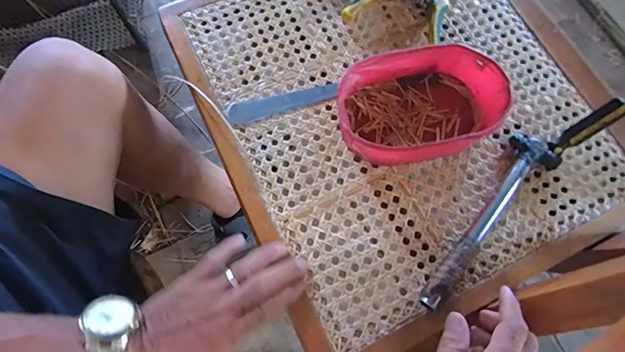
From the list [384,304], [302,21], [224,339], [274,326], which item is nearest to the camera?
[224,339]

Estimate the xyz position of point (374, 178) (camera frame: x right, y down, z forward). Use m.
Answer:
(0.071, 0.003, 0.466)

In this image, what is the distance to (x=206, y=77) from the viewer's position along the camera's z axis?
499 mm

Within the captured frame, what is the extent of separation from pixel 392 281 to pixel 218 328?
17.9 cm

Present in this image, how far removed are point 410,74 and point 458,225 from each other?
0.623 feet

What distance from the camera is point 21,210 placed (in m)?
0.392

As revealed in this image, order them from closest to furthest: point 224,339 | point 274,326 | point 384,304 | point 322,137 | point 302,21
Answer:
point 224,339 → point 384,304 → point 322,137 → point 302,21 → point 274,326

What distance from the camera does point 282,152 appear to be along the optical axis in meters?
0.471

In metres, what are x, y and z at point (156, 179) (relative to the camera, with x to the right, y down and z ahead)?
(-0.244, 0.006, 0.639)

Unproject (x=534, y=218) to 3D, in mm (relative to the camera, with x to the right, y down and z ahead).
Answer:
(250, 48, 458)

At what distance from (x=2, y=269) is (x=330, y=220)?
0.310 meters

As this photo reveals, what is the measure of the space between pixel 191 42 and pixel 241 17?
73 millimetres

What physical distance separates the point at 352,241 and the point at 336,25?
0.285 meters

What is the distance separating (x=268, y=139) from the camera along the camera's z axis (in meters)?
0.476

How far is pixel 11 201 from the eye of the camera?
39.1cm

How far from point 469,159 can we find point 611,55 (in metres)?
0.930

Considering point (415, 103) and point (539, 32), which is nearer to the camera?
point (415, 103)

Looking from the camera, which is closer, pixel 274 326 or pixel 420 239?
pixel 420 239

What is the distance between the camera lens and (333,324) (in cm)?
40.8

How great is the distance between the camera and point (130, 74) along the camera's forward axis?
1.021 m

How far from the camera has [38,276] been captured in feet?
1.236

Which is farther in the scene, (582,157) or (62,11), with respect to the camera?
(62,11)

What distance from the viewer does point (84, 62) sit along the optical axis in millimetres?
452
